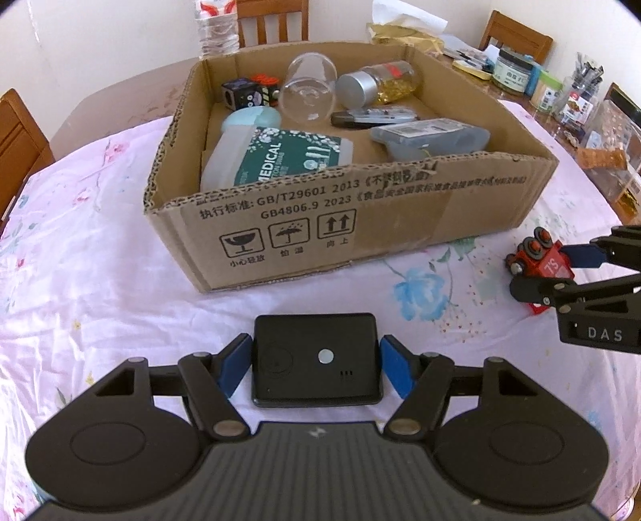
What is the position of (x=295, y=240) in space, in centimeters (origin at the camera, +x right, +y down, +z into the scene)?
(-1.1, -1.5, 15.2)

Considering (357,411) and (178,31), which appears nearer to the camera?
(357,411)

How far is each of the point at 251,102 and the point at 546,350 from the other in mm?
327

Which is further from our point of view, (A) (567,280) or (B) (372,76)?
(B) (372,76)

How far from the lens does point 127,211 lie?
212mm

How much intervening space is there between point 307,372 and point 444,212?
0.388 feet

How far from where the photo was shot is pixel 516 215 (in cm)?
18.4

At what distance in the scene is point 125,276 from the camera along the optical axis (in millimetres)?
179

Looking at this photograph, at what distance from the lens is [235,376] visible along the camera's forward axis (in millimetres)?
116

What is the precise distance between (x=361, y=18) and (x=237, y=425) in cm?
140.3

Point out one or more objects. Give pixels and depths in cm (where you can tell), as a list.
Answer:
- cardboard box (360,224): 15.4 cm
- clear jar (308,88)
- medical wipes tub (280,156): 16.1 cm

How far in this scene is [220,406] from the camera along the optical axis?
0.068 meters

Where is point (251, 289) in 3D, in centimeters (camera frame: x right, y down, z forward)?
(-4.0, 1.2, 17.8)

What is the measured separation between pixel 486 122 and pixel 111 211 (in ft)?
1.107

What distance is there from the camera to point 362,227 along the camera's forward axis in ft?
0.514

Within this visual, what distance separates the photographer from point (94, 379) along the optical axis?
13.9 centimetres

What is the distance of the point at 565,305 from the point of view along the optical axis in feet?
0.369

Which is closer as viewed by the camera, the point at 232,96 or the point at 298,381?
the point at 298,381
